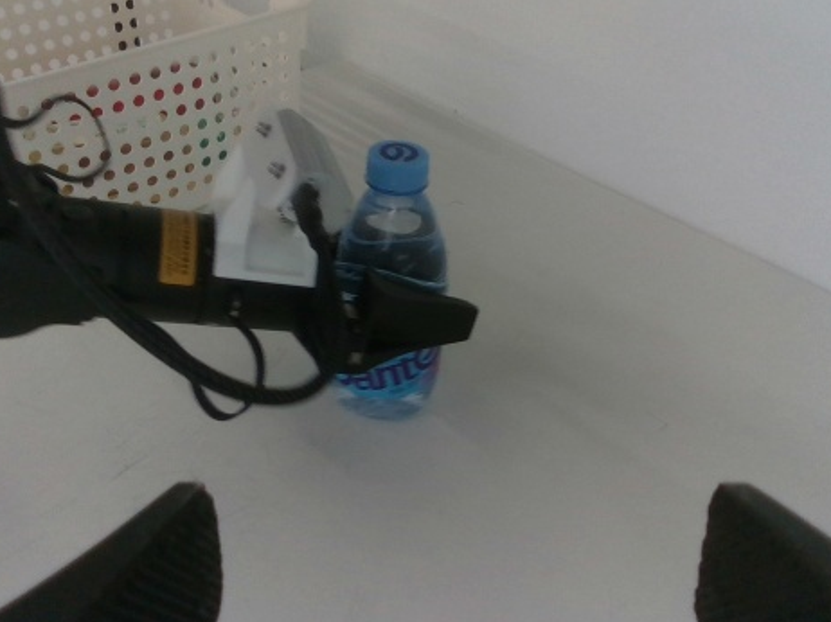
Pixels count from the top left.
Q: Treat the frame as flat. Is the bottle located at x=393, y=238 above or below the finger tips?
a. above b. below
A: a
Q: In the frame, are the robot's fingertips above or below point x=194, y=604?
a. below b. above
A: b
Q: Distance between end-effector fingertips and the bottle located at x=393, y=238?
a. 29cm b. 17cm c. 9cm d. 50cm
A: a
